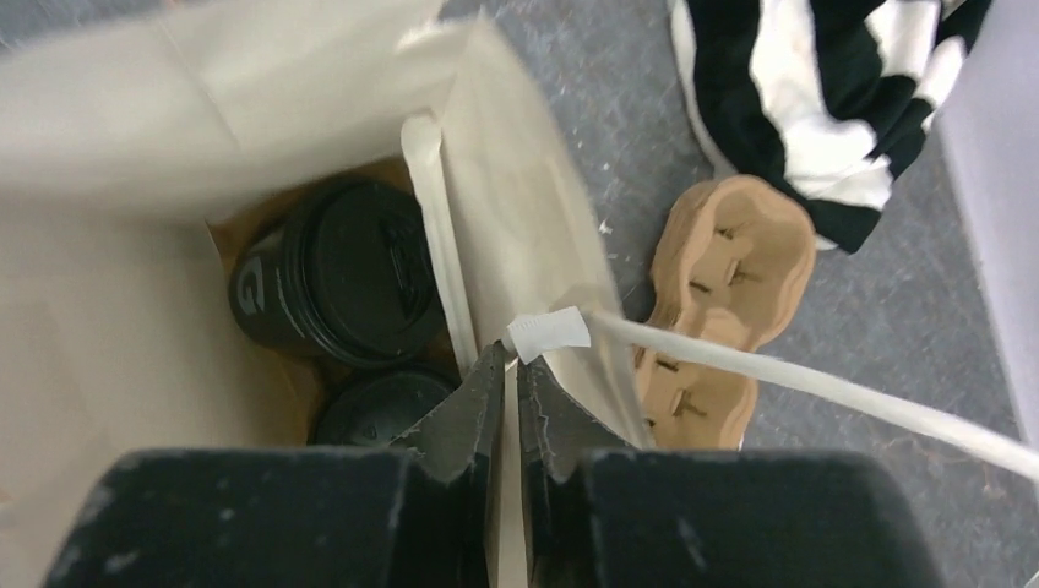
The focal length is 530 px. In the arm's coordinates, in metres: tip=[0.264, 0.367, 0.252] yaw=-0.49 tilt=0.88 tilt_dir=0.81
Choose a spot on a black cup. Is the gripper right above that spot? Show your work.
Black cup: pixel (333, 282)
Where the gripper would land: (443, 319)
Error right in the image: about -0.050 m
Error up in the image: about 0.019 m
Image right, in the arm's axes = (cos(yaw), sin(yaw)) = (cos(-0.49), sin(-0.49)) = (0.882, -0.471)
Image up, in the arm's axes = (-sin(yaw), cos(yaw)) = (0.471, 0.882)
Move = error right * image right + error up * image up = -0.050 * (0.882, -0.471) + 0.019 * (0.471, 0.882) = (-0.035, 0.040) m
Target = tip + move = (0.264, 0.367) + (-0.035, 0.040) = (0.229, 0.407) m
Length of the move = sqrt((-0.035)^2 + 0.040^2) = 0.053 m
Lined up (within 0.02 m)? 0.053 >= 0.02, so no
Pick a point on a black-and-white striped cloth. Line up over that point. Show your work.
Black-and-white striped cloth: pixel (816, 76)
Where the gripper would land: (443, 319)
Error right in the image: about 0.277 m
Error up in the image: about 0.161 m
Image right, in the arm's axes = (cos(yaw), sin(yaw)) = (cos(-0.49), sin(-0.49)) = (0.882, -0.471)
Image up, in the arm's axes = (-sin(yaw), cos(yaw)) = (0.471, 0.882)
Move = error right * image right + error up * image up = 0.277 * (0.882, -0.471) + 0.161 * (0.471, 0.882) = (0.320, 0.012) m
Target = tip + move = (0.264, 0.367) + (0.320, 0.012) = (0.584, 0.379) m
Length of the move = sqrt(0.320^2 + 0.012^2) = 0.320 m
Lined up before moving (within 0.02 m)? 0.320 >= 0.02, so no
